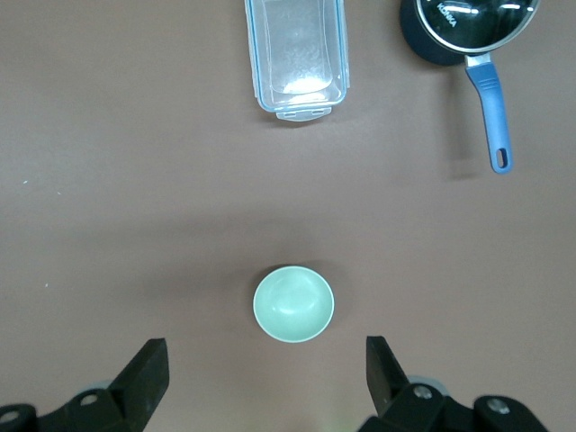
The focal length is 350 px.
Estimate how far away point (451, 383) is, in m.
0.652
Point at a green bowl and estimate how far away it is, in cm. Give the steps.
Pixel: (292, 297)
Endpoints: (253, 304), (333, 304)
Span in pixels = 333 - 253 = 80 px
Real span ~ 13.8 cm
Distance = focal length * real span / span in pixels = 350 * 13.8 / 80 = 60.4 cm
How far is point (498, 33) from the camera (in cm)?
48.5
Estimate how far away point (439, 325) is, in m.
0.633
